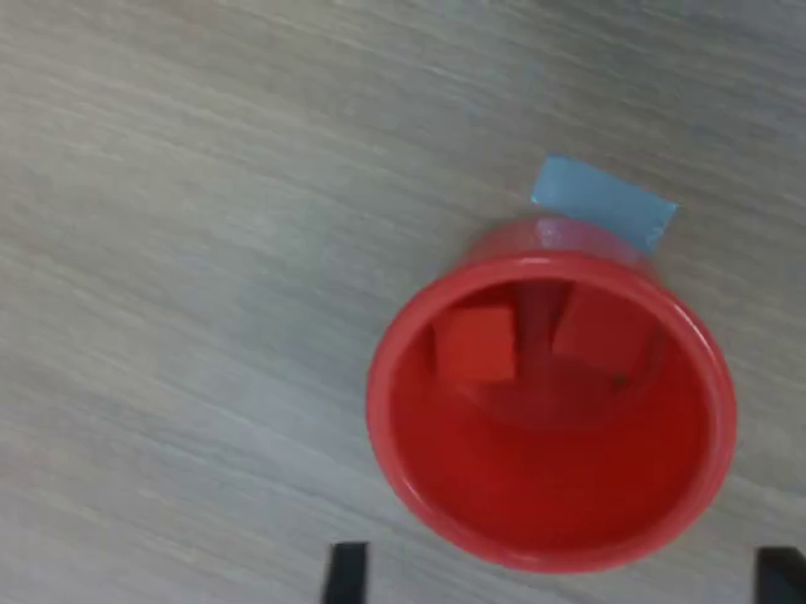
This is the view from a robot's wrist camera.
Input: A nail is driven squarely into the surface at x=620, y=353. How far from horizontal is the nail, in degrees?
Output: 81
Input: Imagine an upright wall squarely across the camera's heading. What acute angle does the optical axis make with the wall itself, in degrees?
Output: 24
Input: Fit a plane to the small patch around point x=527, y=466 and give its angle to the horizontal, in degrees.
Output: 89
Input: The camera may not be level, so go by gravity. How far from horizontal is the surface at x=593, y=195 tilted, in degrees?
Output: 1
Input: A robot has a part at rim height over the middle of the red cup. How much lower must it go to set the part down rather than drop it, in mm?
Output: 71
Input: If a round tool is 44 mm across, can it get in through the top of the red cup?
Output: Yes
